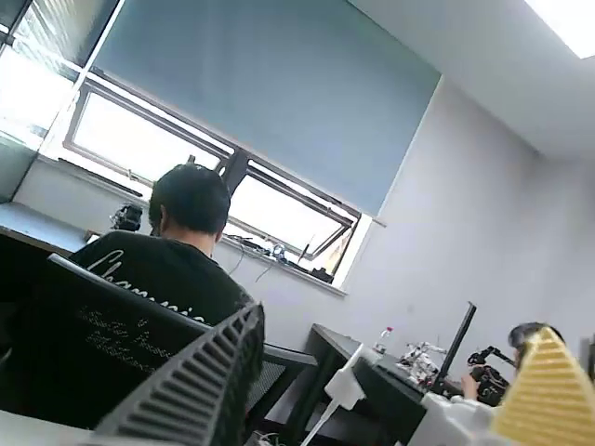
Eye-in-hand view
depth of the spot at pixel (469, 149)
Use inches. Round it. Its depth is about 133 in.
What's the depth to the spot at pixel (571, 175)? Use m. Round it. The spot at pixel (571, 175) sits about 3.39 m away.
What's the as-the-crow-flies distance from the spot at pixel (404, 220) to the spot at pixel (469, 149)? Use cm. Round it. That's roughly 80 cm.
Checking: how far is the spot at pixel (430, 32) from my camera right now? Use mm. Roughly 2820 mm from the viewpoint.
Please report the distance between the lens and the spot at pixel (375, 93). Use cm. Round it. It's roughly 298 cm from the lens.
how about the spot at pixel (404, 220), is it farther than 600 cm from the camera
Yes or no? No.
